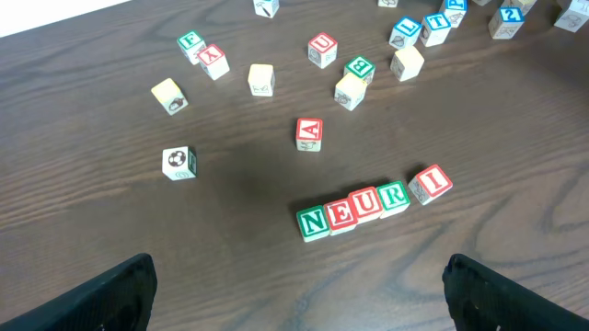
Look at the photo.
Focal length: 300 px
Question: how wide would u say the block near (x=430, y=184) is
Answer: 39 mm

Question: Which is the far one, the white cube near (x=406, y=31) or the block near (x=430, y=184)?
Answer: the white cube

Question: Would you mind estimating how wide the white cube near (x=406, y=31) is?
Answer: 38 mm

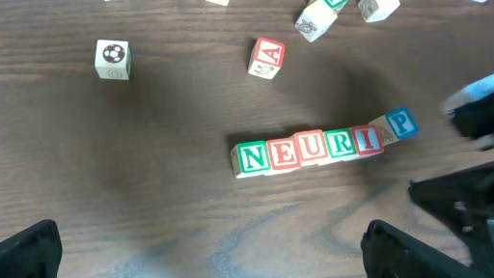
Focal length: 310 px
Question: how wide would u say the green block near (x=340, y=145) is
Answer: 27 mm

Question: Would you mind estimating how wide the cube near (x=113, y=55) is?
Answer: 33 mm

